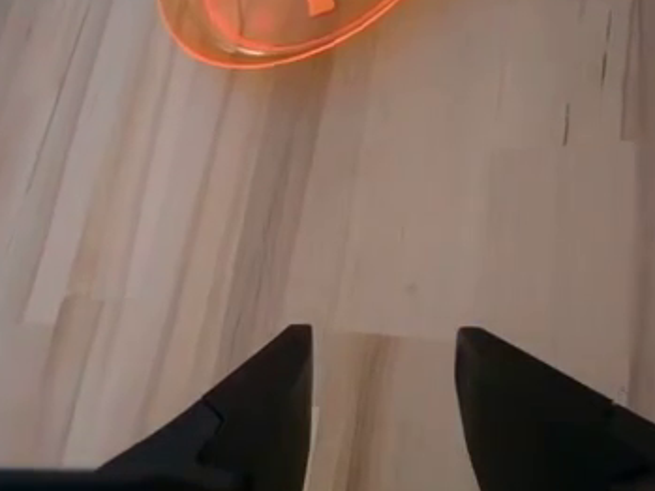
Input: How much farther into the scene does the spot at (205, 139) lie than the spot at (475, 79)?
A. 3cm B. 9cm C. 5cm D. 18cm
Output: C.
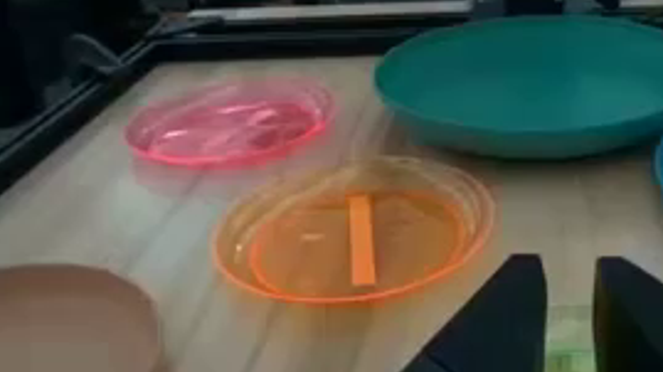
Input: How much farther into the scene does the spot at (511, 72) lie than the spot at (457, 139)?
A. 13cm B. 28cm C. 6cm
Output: A.
